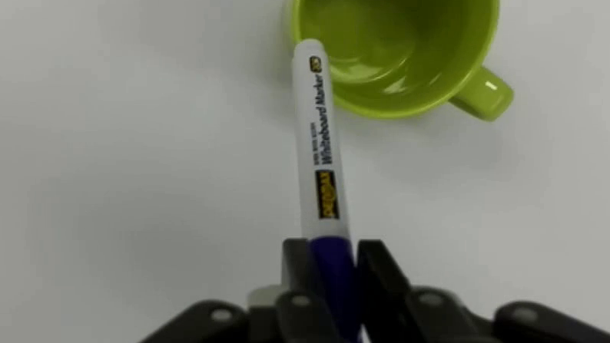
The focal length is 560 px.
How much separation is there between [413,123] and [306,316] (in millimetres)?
249

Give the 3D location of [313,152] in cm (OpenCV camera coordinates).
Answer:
(0.2, -0.6, 18.9)

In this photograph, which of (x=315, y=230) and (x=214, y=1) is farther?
(x=214, y=1)

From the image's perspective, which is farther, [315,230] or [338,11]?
[338,11]

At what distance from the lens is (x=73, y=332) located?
1.198ft

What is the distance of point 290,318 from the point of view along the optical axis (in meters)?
0.119

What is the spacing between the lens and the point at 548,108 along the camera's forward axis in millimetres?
360

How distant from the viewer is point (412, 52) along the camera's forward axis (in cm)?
31.9

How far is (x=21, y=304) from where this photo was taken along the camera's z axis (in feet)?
1.174

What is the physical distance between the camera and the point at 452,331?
0.118m

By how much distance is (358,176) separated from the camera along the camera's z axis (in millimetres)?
358

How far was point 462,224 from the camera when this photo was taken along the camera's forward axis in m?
0.372

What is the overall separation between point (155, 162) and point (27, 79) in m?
0.091

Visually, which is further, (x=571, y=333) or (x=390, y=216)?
(x=390, y=216)

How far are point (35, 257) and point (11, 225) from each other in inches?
1.01

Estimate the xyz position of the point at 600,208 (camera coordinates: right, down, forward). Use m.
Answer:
(0.183, 0.024, 0.378)

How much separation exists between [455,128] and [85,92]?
0.224 m

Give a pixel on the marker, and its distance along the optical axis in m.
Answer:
(321, 140), 0.192 m
